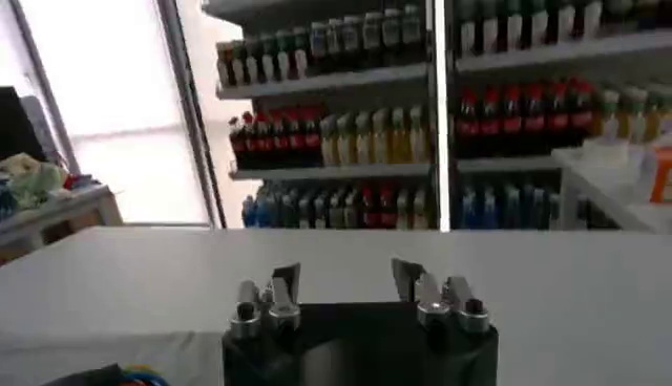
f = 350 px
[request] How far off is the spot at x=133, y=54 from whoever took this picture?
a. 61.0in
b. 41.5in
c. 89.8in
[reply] c. 89.8in
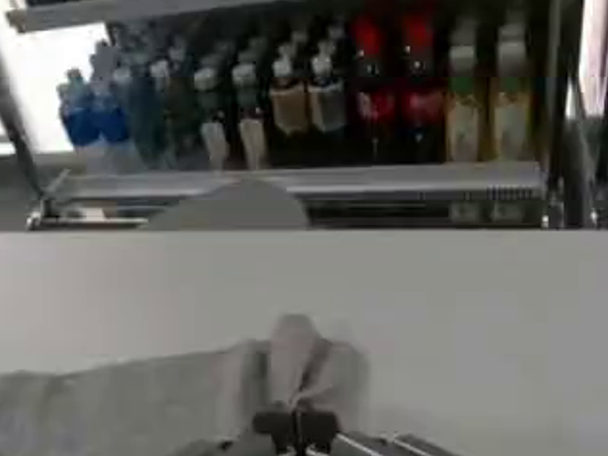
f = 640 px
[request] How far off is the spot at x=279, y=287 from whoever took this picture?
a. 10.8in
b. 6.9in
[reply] a. 10.8in
